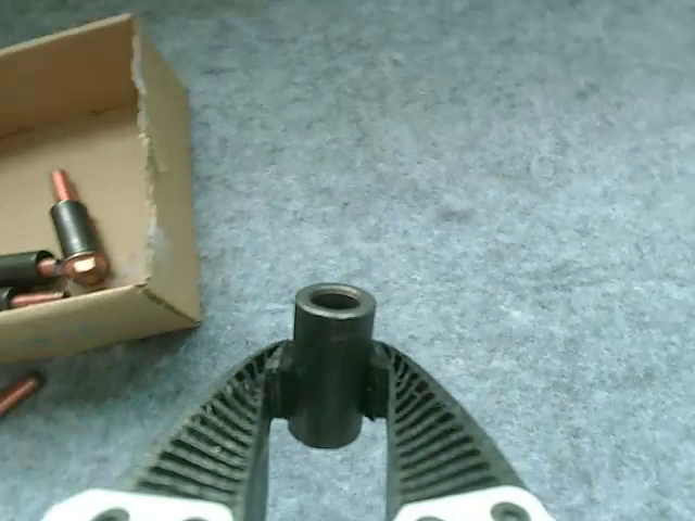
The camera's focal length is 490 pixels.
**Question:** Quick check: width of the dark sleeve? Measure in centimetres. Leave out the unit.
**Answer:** 1.8

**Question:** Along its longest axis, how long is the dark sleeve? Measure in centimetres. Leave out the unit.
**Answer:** 3.9

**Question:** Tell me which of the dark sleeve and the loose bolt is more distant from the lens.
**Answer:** loose bolt

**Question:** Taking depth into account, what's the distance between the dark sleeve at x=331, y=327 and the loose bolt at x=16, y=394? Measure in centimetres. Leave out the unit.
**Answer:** 19.3

